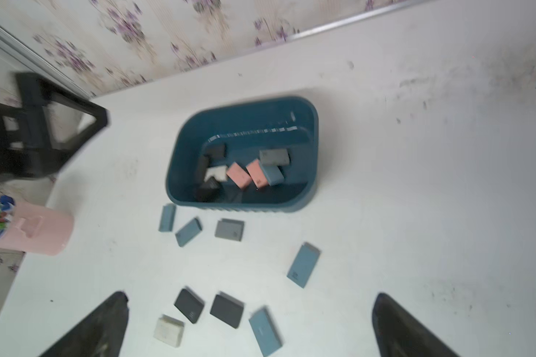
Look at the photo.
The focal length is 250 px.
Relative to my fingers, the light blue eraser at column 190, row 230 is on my left.
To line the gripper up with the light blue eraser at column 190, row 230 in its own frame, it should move 3.7 in left and 7.3 in down.
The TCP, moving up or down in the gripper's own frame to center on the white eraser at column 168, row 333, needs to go 10.9 in down.
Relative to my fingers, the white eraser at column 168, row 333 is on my left.
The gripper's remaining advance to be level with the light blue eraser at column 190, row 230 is 10.4 in.
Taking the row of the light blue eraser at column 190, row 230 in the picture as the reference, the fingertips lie below it.
